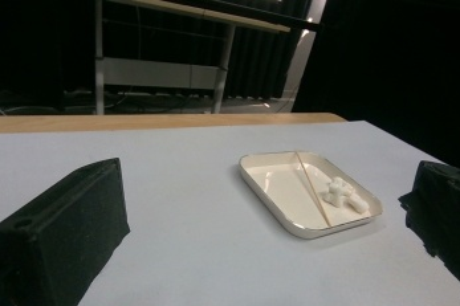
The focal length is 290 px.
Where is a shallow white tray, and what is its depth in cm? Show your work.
Position in the image: (272, 172)
Opposite edges: (254, 154), (349, 227)
Apparent span = √((349 − 254)² + (227 − 154)²) = 120 px
Physical span ≈ 15.6 cm
Depth = focal length × physical span ÷ apparent span = 290 × 15.6 ÷ 120 = 37.7 cm
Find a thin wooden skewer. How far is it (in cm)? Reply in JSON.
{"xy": [320, 205], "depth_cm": 35.6}
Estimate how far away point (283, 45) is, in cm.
245.5
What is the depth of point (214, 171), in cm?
37.8
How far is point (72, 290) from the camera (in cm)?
6.6
